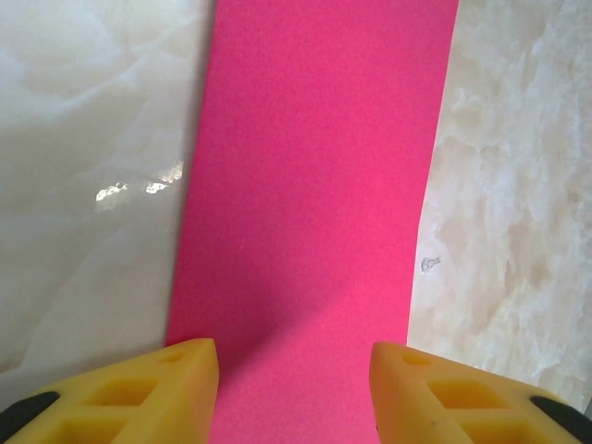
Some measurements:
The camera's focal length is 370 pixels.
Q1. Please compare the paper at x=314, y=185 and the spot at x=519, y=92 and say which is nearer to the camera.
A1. Going with the paper at x=314, y=185.

